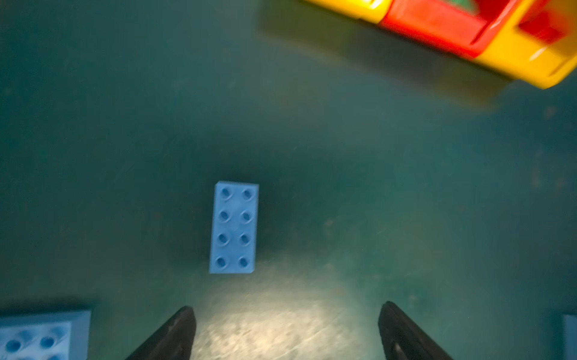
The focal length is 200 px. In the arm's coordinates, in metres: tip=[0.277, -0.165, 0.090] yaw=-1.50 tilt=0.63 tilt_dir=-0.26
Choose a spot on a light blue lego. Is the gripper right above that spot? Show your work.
Light blue lego: pixel (61, 331)
Going straight down, the gripper lands at: (258, 272)
Offset right in the image ~ -0.126 m
Offset up in the image ~ -0.023 m
Image right, in the arm's axes = (cos(yaw), sin(yaw)) = (cos(-1.50), sin(-1.50)) = (0.071, -0.997)
Image up, in the arm's axes = (-sin(yaw), cos(yaw)) = (0.997, 0.071)
Move = offset right * image right + offset up * image up = -0.126 * (0.071, -0.997) + (-0.023) * (0.997, 0.071) = (-0.032, 0.124) m
Target = tip + move = (0.277, -0.165) + (-0.032, 0.124) = (0.245, -0.041) m
Length of the move = sqrt((-0.032)**2 + 0.124**2) = 0.128 m
Lined up (within 0.02 m)? 0.128 >= 0.02, so no
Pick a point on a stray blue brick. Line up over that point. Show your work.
Stray blue brick: pixel (233, 243)
Going straight down, the gripper lands at: (258, 272)
Offset right in the image ~ -0.022 m
Offset up in the image ~ 0.026 m
Image right, in the arm's axes = (cos(yaw), sin(yaw)) = (cos(-1.50), sin(-1.50)) = (0.071, -0.997)
Image up, in the arm's axes = (-sin(yaw), cos(yaw)) = (0.997, 0.071)
Move = offset right * image right + offset up * image up = -0.022 * (0.071, -0.997) + 0.026 * (0.997, 0.071) = (0.024, 0.024) m
Target = tip + move = (0.277, -0.165) + (0.024, 0.024) = (0.301, -0.141) m
Length of the move = sqrt(0.024**2 + 0.024**2) = 0.034 m
Lined up to begin with (within 0.02 m)? 0.034 >= 0.02, so no
